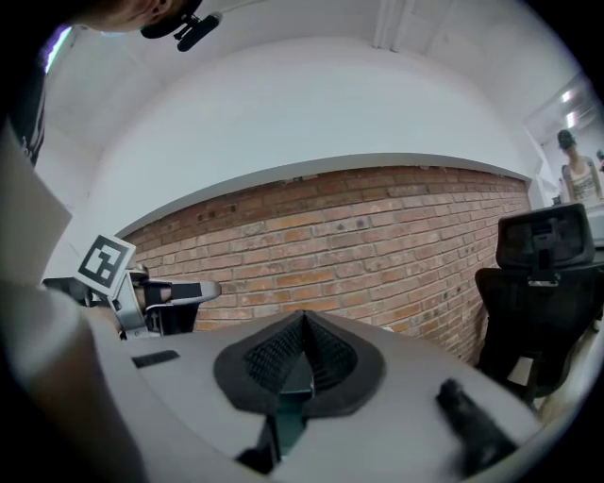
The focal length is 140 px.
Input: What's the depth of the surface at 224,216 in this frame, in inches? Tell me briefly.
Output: The surface at 224,216 lies at roughly 24.1 in from the camera.
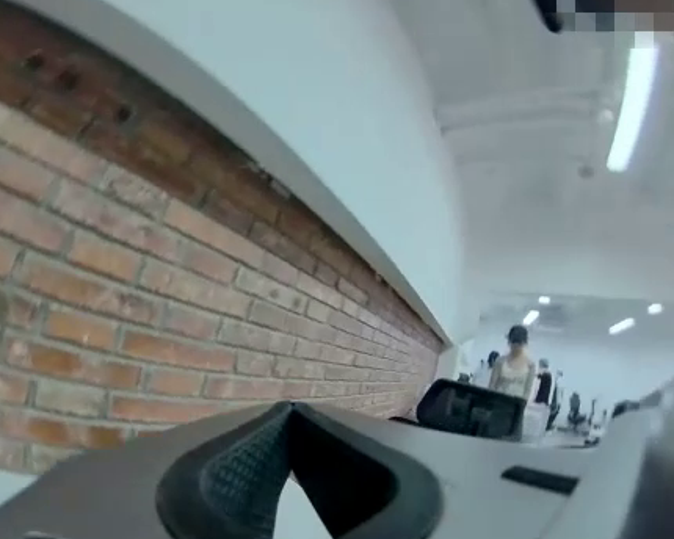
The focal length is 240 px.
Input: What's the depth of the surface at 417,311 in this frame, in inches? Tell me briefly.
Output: The surface at 417,311 lies at roughly 55.2 in from the camera.
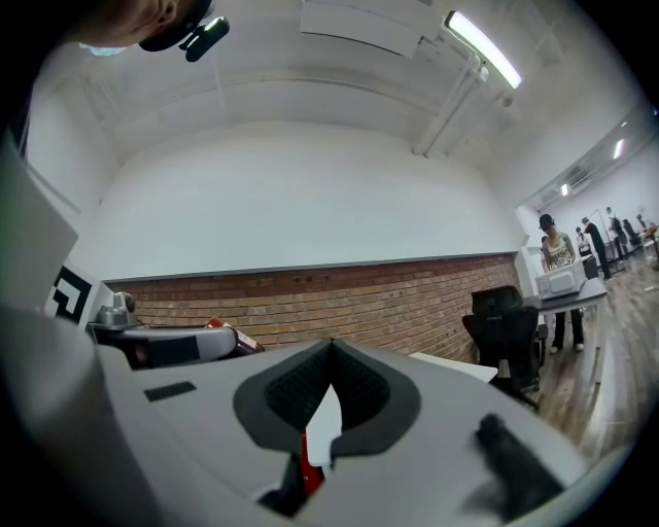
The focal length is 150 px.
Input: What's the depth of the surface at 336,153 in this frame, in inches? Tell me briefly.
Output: The surface at 336,153 lies at roughly 50.7 in from the camera.
